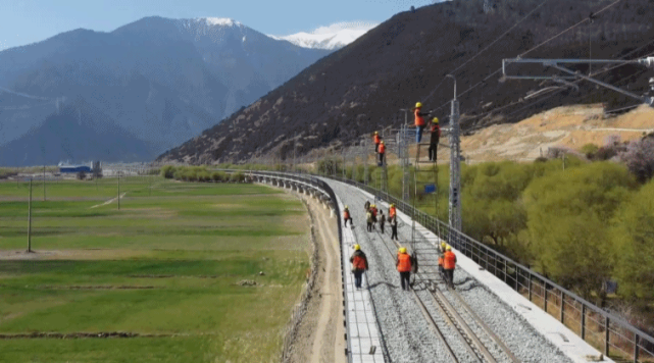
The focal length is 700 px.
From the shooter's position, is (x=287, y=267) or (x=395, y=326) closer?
(x=395, y=326)

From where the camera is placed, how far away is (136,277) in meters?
38.3

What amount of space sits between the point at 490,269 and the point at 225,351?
46.9 ft

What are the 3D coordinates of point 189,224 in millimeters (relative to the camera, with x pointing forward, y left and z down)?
(67875, 13334, 4198)

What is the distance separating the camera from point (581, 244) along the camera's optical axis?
28375 millimetres

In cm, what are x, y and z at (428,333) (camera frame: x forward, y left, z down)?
(1766, -254, 384)

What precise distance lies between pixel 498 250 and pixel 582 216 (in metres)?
10.9

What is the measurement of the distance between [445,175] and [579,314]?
34.5 meters

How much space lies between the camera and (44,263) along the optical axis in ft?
141

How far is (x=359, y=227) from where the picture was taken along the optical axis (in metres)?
41.8

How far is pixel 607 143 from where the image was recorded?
240 feet

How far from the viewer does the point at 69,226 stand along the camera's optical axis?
65.4 m

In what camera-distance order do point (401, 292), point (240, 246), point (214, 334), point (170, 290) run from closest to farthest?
point (401, 292) → point (214, 334) → point (170, 290) → point (240, 246)

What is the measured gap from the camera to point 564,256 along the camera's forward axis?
94.9 feet

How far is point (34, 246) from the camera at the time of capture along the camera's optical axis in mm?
51031

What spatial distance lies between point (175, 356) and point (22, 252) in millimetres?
28046

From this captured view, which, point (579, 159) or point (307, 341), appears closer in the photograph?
point (307, 341)

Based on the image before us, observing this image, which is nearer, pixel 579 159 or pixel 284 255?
pixel 284 255

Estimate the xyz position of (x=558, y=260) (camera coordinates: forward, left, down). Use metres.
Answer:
(29.14, -9.63, 3.29)

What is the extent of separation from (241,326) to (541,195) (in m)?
17.6

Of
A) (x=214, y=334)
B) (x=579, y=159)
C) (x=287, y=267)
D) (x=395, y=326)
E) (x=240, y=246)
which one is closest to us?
(x=395, y=326)

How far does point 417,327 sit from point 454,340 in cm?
141

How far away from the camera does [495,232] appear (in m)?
42.3
